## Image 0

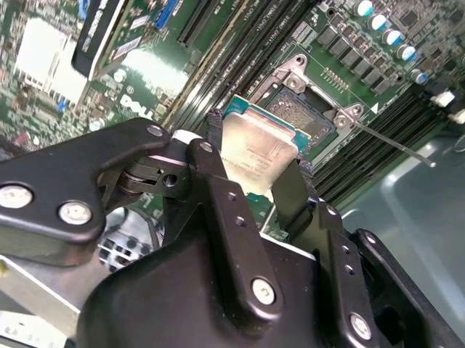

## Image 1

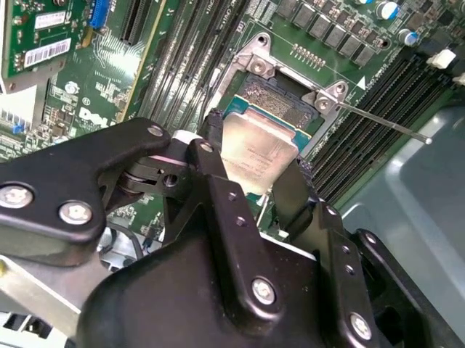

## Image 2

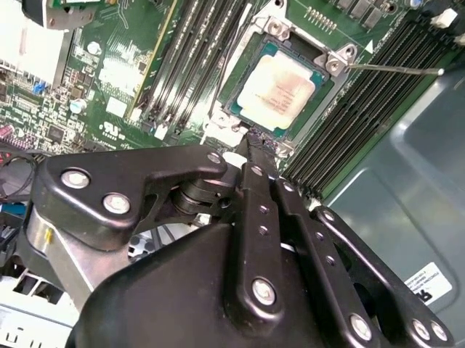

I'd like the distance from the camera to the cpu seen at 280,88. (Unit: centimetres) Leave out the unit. 19.4
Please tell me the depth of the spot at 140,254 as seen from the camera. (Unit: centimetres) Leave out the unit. 28.6
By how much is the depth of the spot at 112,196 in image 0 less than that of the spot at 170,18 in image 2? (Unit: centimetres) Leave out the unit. 5.9
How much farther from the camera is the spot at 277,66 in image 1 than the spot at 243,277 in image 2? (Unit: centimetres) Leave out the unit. 10.3
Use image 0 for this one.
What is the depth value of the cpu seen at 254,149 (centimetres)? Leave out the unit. 14.8
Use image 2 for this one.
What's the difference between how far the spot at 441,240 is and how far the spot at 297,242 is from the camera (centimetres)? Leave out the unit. 5.1
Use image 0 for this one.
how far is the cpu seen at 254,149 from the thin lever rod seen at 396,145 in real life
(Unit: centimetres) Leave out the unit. 8.6
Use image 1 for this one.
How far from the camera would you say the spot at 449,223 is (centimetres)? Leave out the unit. 14.7
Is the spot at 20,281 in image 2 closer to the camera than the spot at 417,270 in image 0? No
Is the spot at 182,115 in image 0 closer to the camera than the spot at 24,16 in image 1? No
